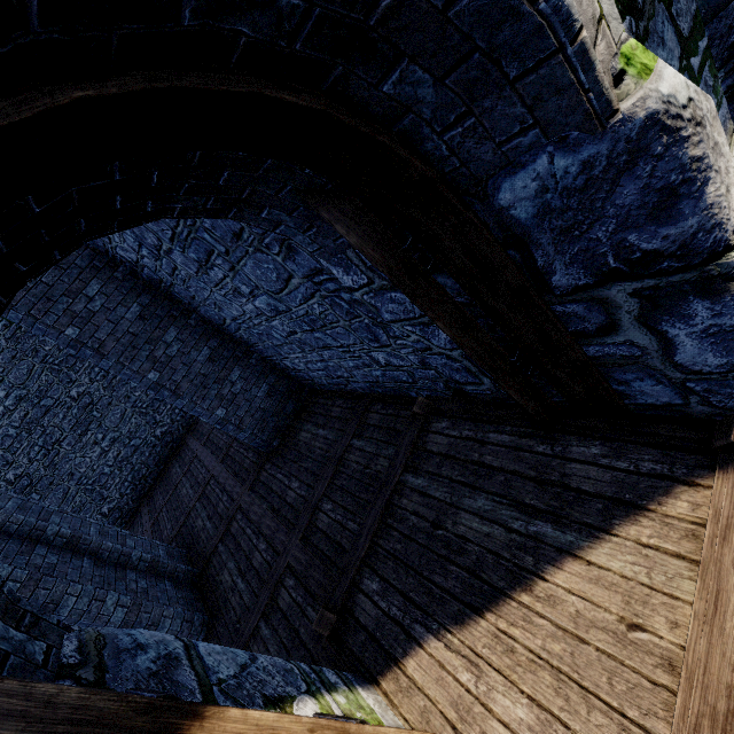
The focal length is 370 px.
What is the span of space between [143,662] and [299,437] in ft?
19.6

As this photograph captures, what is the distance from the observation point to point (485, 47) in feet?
3.82

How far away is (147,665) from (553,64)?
130 inches

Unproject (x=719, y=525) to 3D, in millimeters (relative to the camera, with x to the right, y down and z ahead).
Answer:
(2029, 914, 2111)

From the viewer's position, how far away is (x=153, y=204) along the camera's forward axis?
80.9 inches

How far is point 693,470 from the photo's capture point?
236 cm

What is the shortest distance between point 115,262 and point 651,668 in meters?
8.81

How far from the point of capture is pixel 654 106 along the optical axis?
122 cm

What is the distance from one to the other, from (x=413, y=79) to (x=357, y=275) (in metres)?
1.65

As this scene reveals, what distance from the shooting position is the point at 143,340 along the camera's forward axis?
719 cm

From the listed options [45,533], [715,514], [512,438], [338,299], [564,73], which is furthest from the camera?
[45,533]

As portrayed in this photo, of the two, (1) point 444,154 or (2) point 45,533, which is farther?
(2) point 45,533

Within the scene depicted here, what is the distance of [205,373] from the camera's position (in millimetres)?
7797

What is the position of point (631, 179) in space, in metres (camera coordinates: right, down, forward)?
(1.00, -0.71, 1.38)

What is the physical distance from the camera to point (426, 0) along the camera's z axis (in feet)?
3.42

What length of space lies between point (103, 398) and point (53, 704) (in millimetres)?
16852

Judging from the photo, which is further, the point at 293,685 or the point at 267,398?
the point at 267,398

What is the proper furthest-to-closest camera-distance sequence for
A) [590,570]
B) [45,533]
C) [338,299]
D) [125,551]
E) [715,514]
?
[125,551], [45,533], [338,299], [590,570], [715,514]

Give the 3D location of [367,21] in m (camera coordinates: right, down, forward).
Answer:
(0.00, -1.05, 1.11)

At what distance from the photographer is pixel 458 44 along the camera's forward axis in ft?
3.81

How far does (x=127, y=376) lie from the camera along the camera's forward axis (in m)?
7.14

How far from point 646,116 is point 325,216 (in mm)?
1469

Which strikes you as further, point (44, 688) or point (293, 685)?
point (293, 685)
